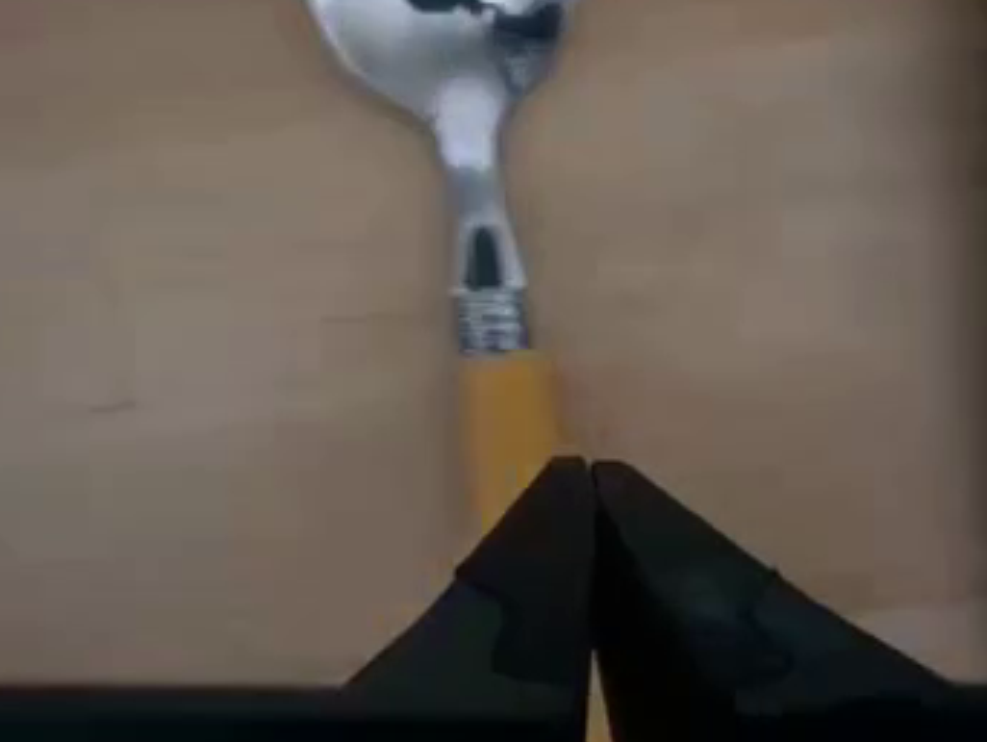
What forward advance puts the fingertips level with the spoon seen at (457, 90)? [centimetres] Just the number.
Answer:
5.2
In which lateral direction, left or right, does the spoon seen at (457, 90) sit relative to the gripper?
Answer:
left
